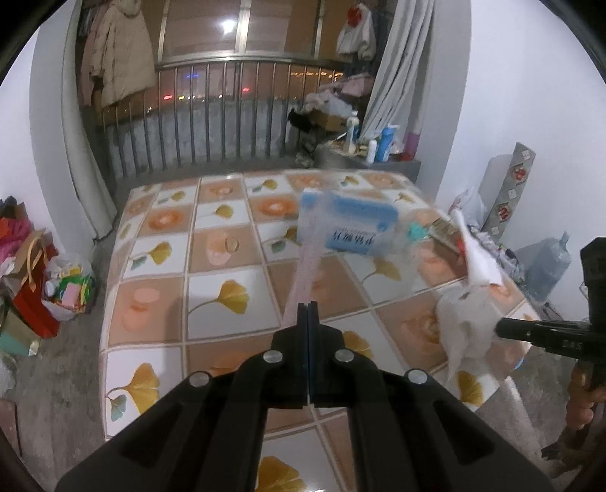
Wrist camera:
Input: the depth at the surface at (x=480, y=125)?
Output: 38.9 inches
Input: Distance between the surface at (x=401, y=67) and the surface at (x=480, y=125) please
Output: 24.3 inches
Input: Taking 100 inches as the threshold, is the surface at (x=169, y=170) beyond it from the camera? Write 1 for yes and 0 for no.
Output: 0
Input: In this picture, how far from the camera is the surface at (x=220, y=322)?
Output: 8.6 inches
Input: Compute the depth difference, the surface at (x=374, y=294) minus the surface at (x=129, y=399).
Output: 5.3 inches
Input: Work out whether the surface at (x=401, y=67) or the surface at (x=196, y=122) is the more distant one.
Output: the surface at (x=196, y=122)
